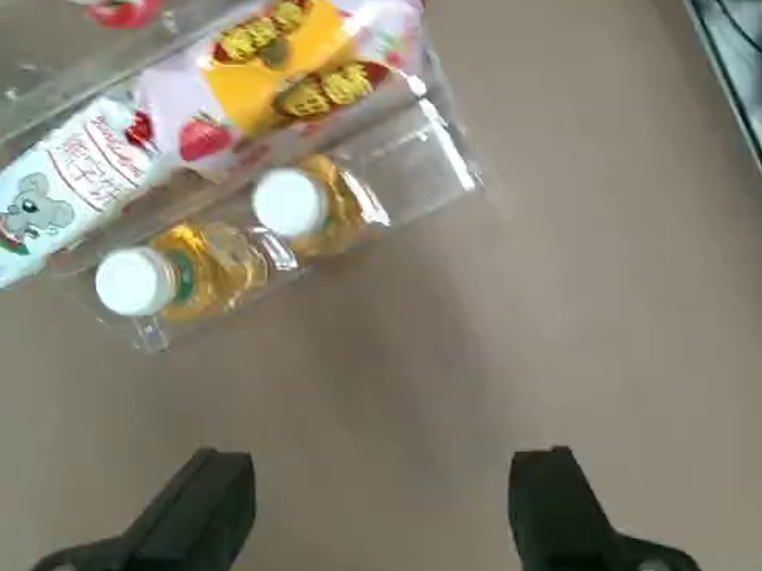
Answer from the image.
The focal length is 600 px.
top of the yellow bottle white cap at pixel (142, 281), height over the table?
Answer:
about 16.1 cm
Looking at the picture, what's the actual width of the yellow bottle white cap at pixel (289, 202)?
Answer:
about 4.3 cm
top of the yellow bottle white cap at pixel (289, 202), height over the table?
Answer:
about 16.2 cm
